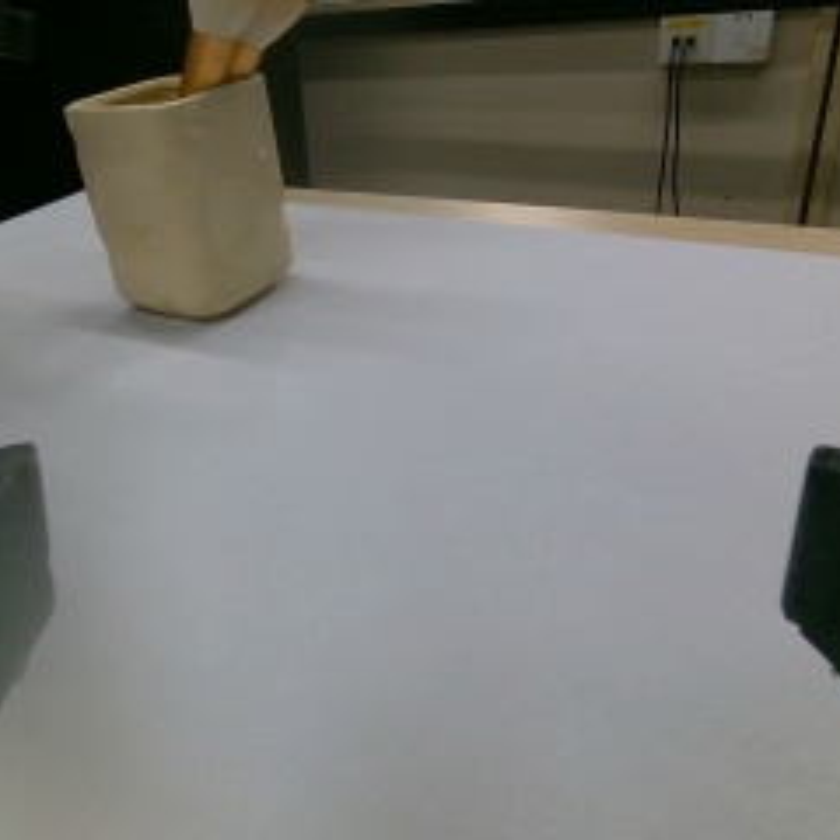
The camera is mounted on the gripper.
| width across the cup | 0.098m |
